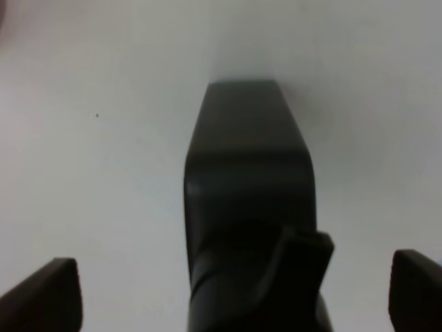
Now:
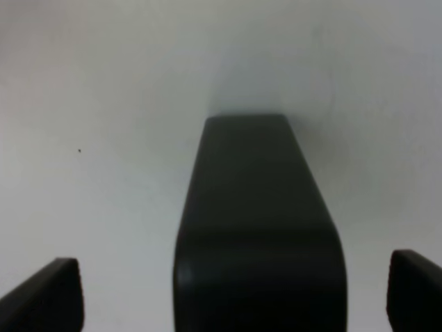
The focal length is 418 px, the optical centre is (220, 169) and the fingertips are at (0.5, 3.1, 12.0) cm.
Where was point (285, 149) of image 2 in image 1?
[273, 102]
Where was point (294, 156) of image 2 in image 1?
[279, 106]
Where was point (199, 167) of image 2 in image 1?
[200, 115]
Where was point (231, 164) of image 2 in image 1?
[227, 112]
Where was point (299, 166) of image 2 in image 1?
[282, 111]
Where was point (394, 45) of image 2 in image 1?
[370, 17]
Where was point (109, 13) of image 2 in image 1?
out of view
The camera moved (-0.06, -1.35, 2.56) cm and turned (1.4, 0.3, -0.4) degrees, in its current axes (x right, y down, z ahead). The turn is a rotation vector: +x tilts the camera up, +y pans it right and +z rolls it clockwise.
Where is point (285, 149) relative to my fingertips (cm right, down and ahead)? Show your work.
Same point in image 1: (273, 102)
Lens distortion: small
With the camera's turn undone = (273, 102) rotated by (-1.4, -0.3, 0.4) degrees = (271, 113)
Shift in y = 113 − 149 = -36 px
Pixels from centre = 113 − 169 = -56 px
Depth = (focal length × move down − pixels from centre × move ahead) / shift = (418 × (-1.35) − (-56) × 2.56) / (-36) = (-564.3 − (-143.36)) / (-36) = -420.94 / (-36) = 11.7 cm
Right of the camera = (x − centre x) × depth / focal length = (285 − 220) × 11.7 / 418 = 1.8 cm
Down from the camera = (y − centre y) × depth / focal length = (149 − 169) × 11.7 / 418 = -0.6 cm
Offset = (right, down, depth) − fingertips = (1.8, -0.6, 11.7) − (0.5, 3.1, 12.0) = (1.3, -3.7, -0.3) cm
Would the fingertips close on that exact spot? no
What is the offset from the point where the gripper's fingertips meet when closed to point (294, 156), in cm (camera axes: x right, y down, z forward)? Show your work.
Same point in image 1: (279, 106)
Lens distortion: small
With the camera's turn undone = (279, 106) rotated by (-1.4, -0.3, 0.4) degrees = (277, 117)
Shift in y = 117 − 156 = -39 px
Pixels from centre = 117 − 169 = -52 px
Depth = (focal length × move down − pixels from centre × move ahead) / shift = (418 × (-1.35) − (-52) × 2.56) / (-39) = (-564.3 − (-133.12)) / (-39) = -431.18 / (-39) = 11.1 cm
Right of the camera = (x − centre x) × depth / focal length = (294 − 220) × 11.1 / 418 = 2.0 cm
Down from the camera = (y − centre y) × depth / focal length = (156 − 169) × 11.1 / 418 = -0.3 cm
Offset = (right, down, depth) − fingertips = (2.0, -0.3, 11.1) − (0.5, 3.1, 12.0) = (1.5, -3.4, -0.9) cm
Would the fingertips close on that exact spot? no
